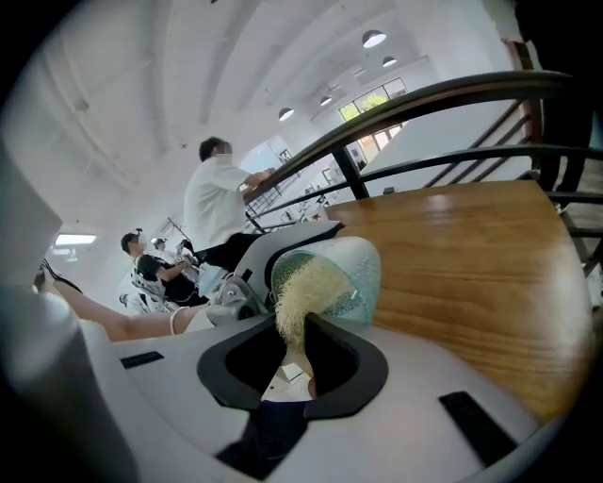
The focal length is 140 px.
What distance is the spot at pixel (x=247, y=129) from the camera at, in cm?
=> 337.1
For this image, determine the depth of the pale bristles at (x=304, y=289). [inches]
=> 3.9
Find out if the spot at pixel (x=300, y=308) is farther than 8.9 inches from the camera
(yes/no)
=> no
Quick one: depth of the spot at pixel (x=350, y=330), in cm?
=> 7.1
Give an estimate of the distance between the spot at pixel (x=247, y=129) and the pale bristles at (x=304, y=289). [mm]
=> 4871
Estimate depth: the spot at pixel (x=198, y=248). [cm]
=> 89.5
